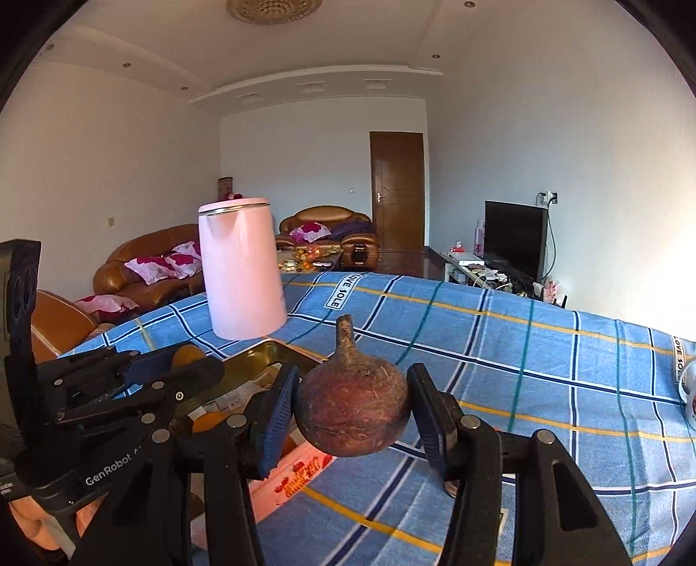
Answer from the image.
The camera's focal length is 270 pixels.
(1) What depth does the camera see the spot at pixel x=429, y=141 at?
Solution: About 369 cm
(2) depth check: the spot at pixel x=146, y=394 vs the spot at pixel x=284, y=143, which is farther
Solution: The spot at pixel x=284, y=143
(3) Distance of the spot at pixel x=297, y=86 from camera < 100 cm?
Solution: No
